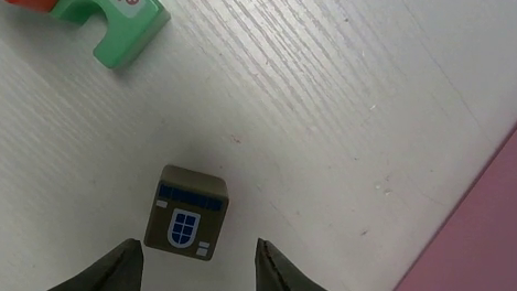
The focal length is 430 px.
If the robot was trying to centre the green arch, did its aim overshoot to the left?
No
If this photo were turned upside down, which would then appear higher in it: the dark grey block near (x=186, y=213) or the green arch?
The dark grey block
